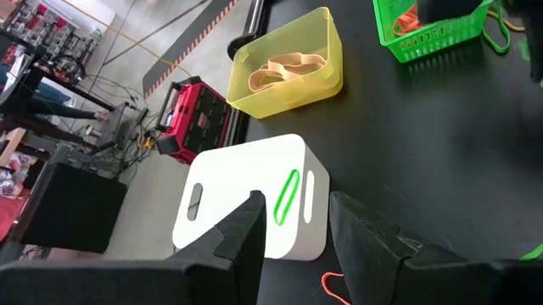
1. Tell me the distance from the camera to the white basket at pixel (240, 177). (Unit: millimeters) A rough figure will do.
435
2. Taking depth into account, what's the distance between the white basket at pixel (240, 177) and the surface at (290, 181) in millimeters? A rough figure will do.
90
3. Find which of the surface at (192, 81) and the surface at (489, 179) lies farther from the camera.
surface at (192, 81)
4. How far is the surface at (290, 181) from me, looking through this camera in millimeters? A rough figure will do.
386
